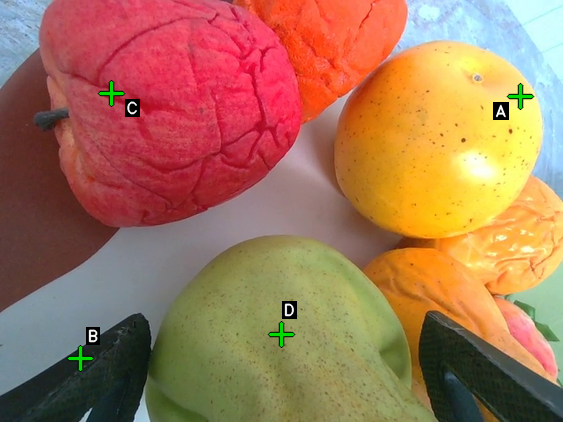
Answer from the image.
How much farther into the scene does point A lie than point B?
49 millimetres.

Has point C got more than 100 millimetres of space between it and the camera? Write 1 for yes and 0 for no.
0

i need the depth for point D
69 millimetres.

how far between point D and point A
115 millimetres.

